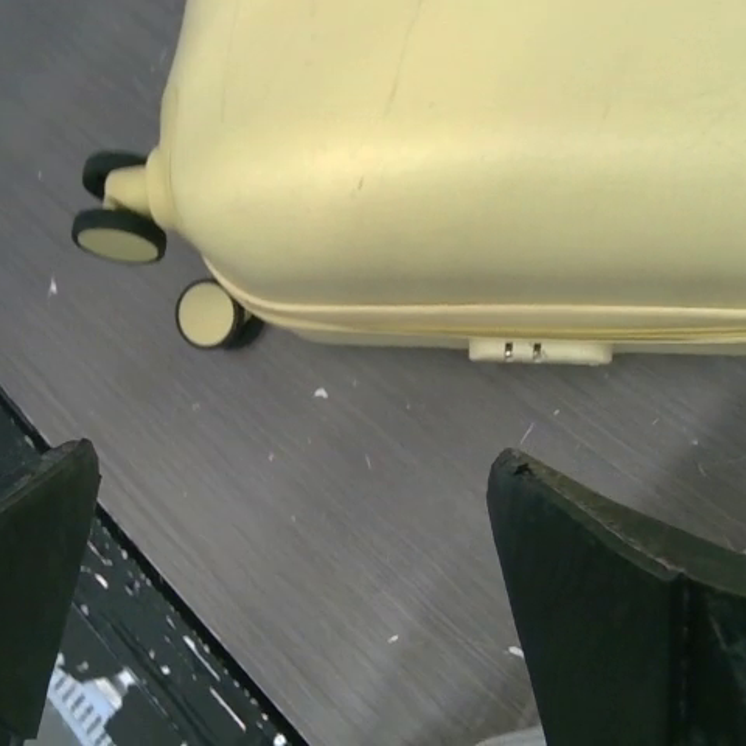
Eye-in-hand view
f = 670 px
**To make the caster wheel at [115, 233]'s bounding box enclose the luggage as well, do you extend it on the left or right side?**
right

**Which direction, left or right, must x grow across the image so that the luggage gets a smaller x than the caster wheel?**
left

